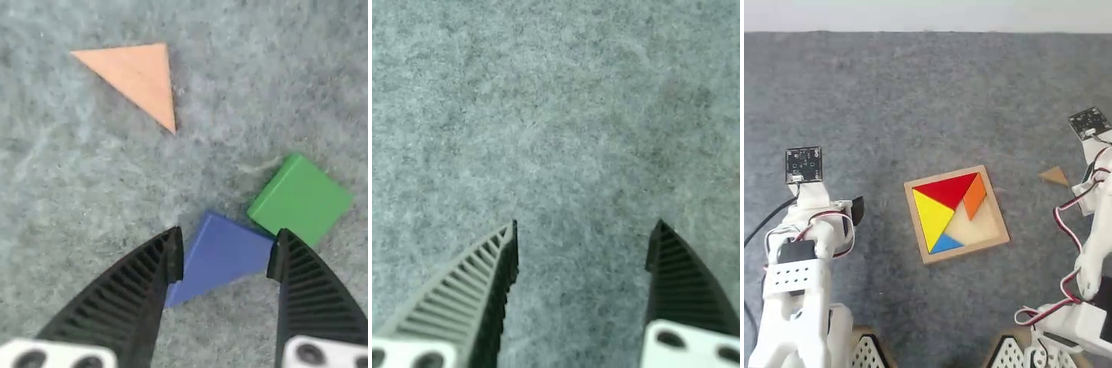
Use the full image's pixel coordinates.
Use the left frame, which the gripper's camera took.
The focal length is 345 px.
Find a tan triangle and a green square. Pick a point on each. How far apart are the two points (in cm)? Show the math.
Tan triangle: pixel (139, 76), depth ≈ 13.2 cm
Green square: pixel (301, 198), depth ≈ 15.5 cm
Gap in the image plane ≈ 8.3 cm
Depth gap = 15.5 - 13.2 = 2.3 cm
Total distance = sqrt(gap in the image plane^2 + depth gap^2) = sqrt(8.3^2 + 2.3^2) = 8.6 cm
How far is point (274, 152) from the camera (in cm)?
15.8
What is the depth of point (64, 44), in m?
0.131
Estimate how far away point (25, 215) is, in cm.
14.2
